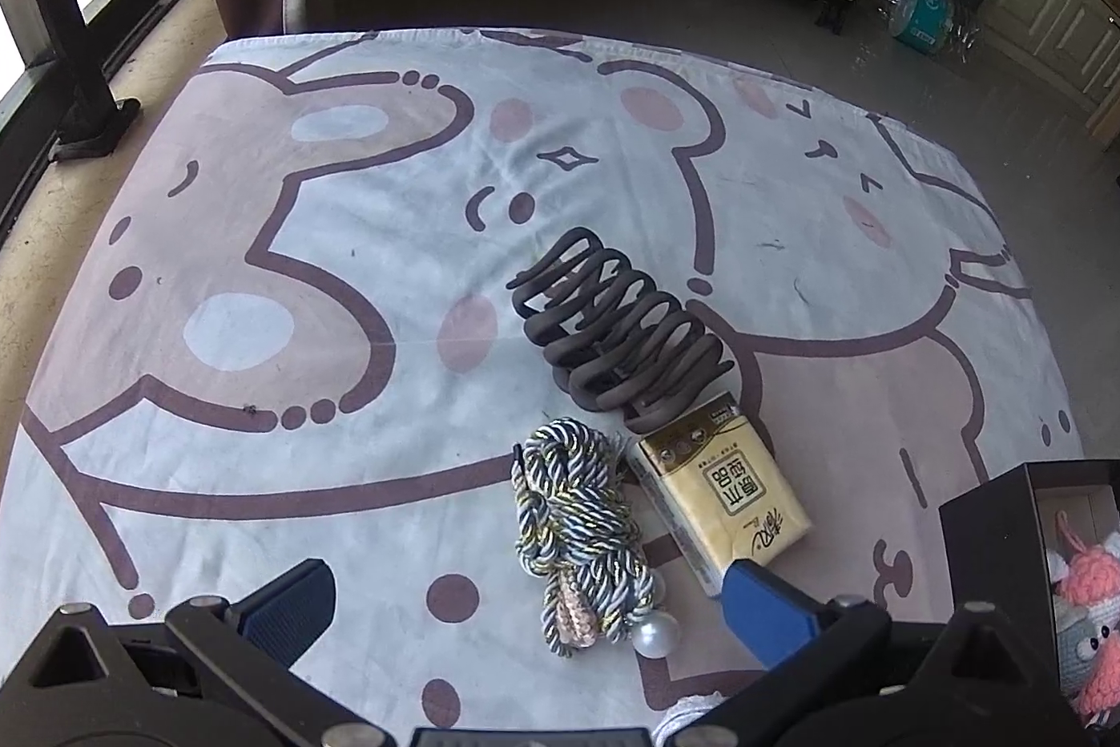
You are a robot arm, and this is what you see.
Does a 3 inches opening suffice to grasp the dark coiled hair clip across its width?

Yep.

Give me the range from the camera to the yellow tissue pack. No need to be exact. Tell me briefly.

It's 9 inches away.

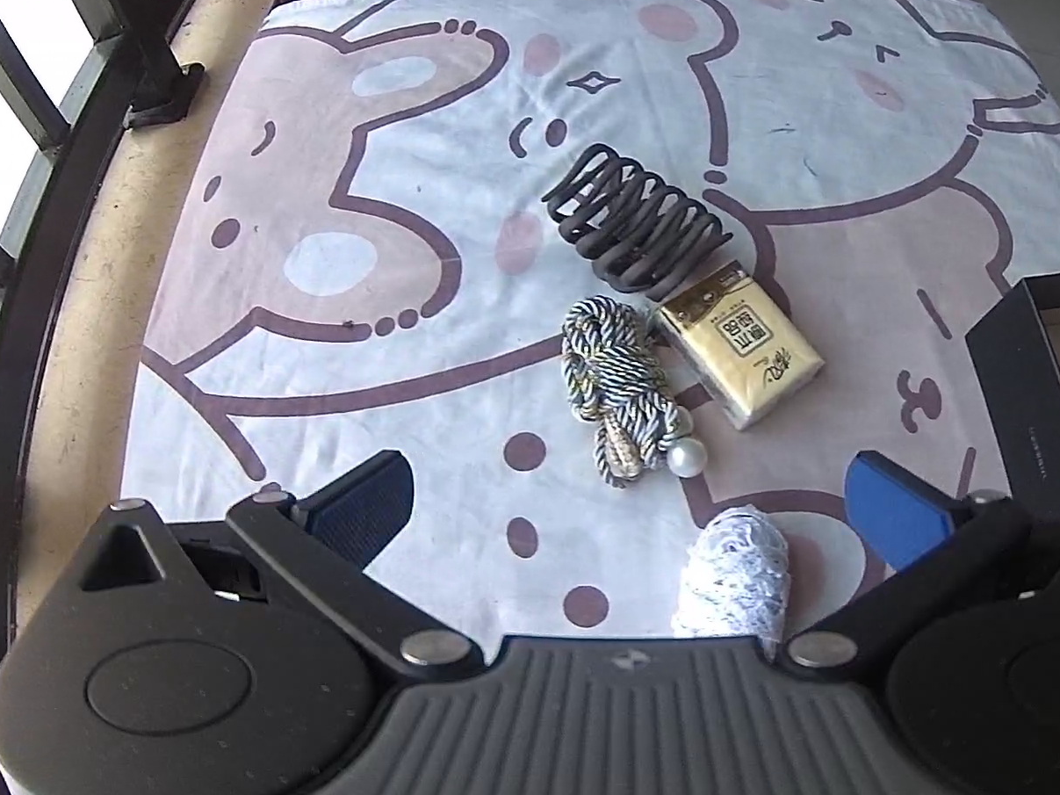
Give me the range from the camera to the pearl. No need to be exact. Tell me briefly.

It's 12 inches away.

